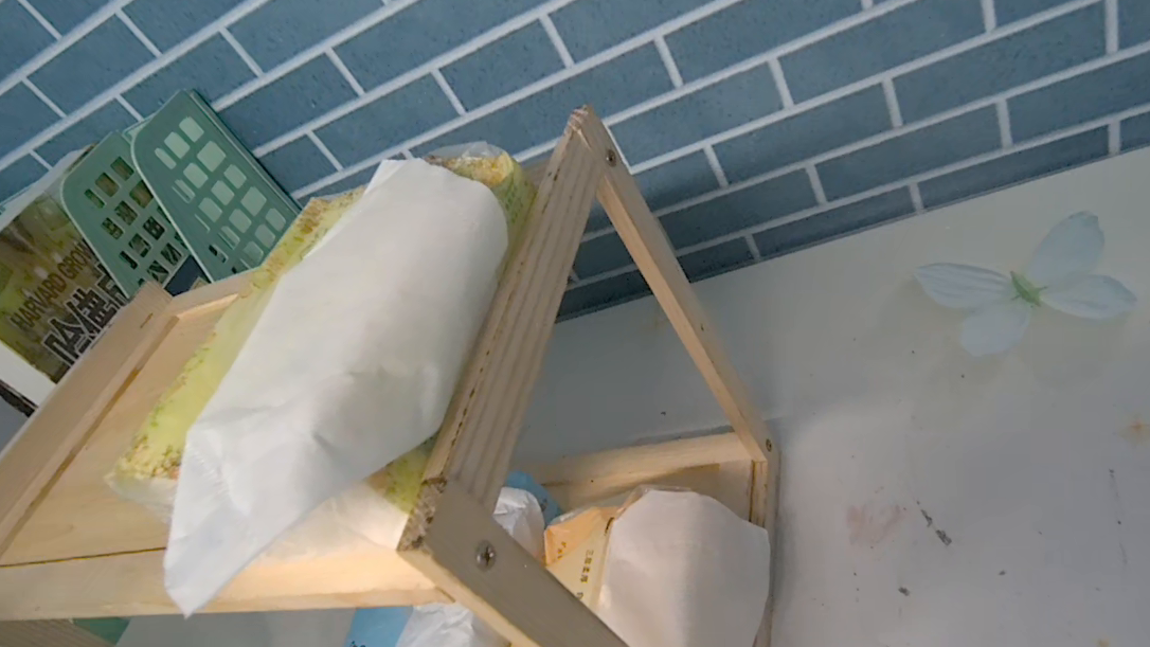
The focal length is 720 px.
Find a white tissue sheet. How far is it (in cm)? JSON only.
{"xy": [344, 374], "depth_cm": 17.4}
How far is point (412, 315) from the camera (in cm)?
19.3
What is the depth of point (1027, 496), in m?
0.349
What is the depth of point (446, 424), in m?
0.194
